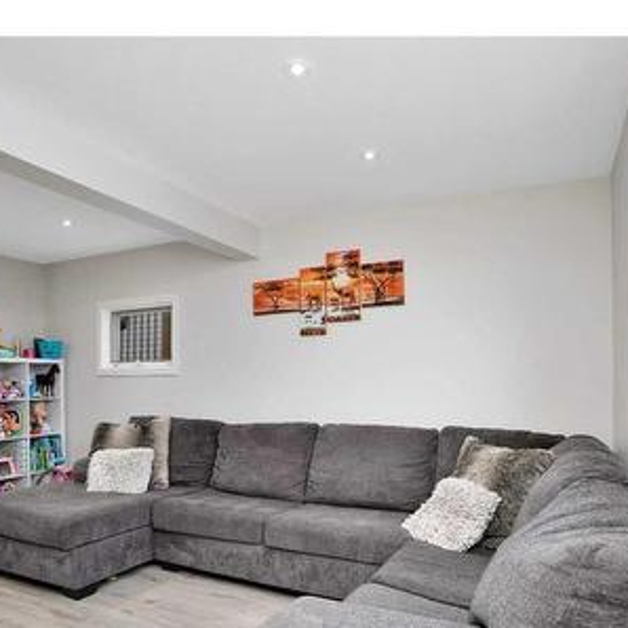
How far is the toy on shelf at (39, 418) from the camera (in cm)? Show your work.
Opposite edges: (39, 401), (39, 436)
Real size ≈ 32.7 cm
Size in pixels = 436 − 401 = 35 px
Focal length ≈ 520 px
Depth = focal length × real size / size in pixels = 520 × 32.7 / 35 = 485.8 cm
